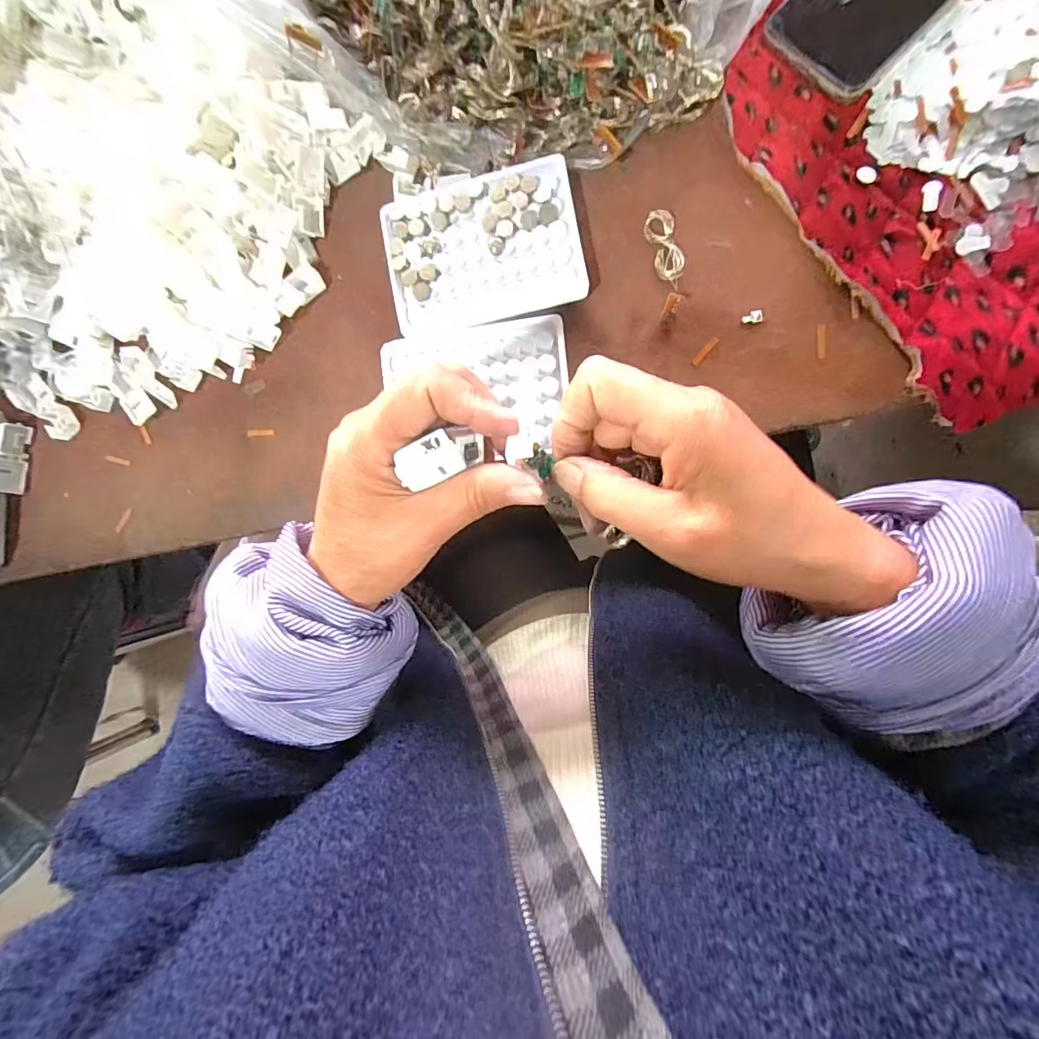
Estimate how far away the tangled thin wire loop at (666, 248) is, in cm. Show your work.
Edge pixels: (654, 209), (676, 288)
Real size ≈ 5.5 cm
Size in the image = sqrt((676 - 654)^2 + (288 - 209)^2) = 82 px
Focal length ≈ 480 px
Distance = focal length * real size / size in the image = 480 * 5.5 / 82 = 32.2 cm
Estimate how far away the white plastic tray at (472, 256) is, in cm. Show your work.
Edge pixels: (387, 268), (579, 229)
Real size ≈ 13.3 cm
Size in the image = sqrt((579 - 387)^2 + (268 - 229)^2) = 196 px
Distance = focal length * real size / size in the image = 480 * 13.3 / 196 = 32.6 cm
